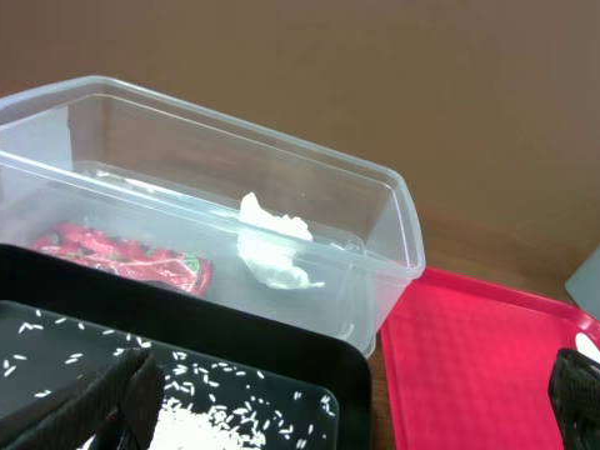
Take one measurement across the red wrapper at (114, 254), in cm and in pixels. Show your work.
True size ≈ 12.4 cm
Edges: (43, 235), (209, 280)
Size in the image = sqrt((209 - 43)^2 + (280 - 235)^2) = 172 px
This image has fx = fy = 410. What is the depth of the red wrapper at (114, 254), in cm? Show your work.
Depth = focal length * true size / size in the image = 410 * 12.4 / 172 = 29.6 cm
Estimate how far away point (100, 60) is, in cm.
53.5
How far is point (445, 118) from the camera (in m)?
0.58
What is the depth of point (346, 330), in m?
0.31
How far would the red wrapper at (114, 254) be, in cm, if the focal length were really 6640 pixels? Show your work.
Depth = focal length * true size / size in the image = 6640 * 12.4 / 172 = 478.7 cm
